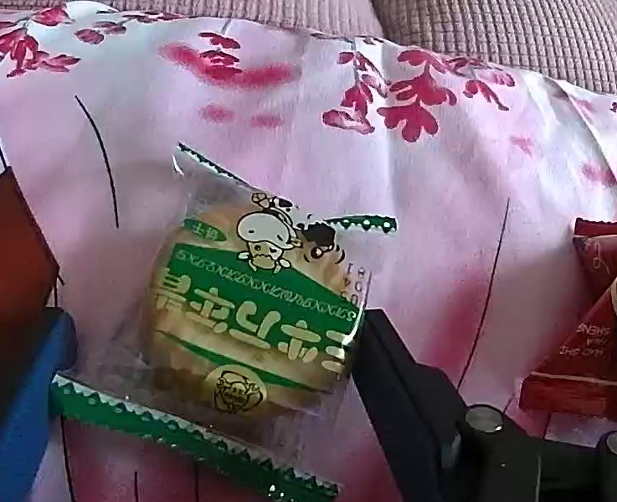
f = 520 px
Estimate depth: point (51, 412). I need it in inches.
3.7
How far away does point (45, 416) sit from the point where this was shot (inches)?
3.4
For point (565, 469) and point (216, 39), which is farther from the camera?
point (216, 39)
